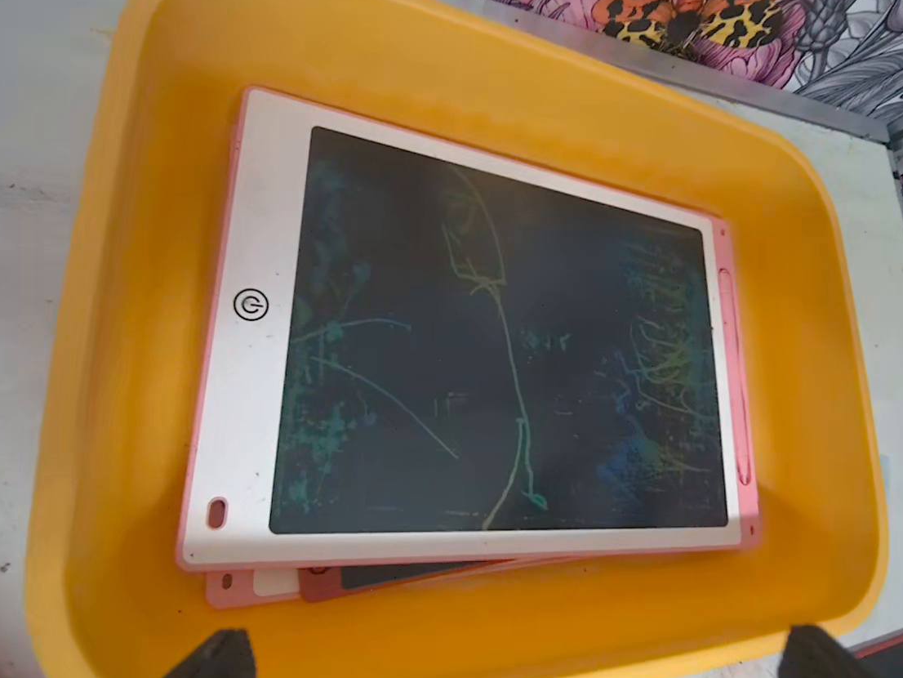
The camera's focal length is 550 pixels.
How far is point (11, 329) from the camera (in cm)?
20.1
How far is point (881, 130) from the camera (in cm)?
55.1
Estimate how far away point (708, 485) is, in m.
0.30
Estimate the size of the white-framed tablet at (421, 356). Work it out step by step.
Actual span: about 28.0 cm
Opposite edges: (209, 327), (745, 402)
Span in the image = sqrt((745 - 209)^2 + (402 - 327)^2) = 541 px
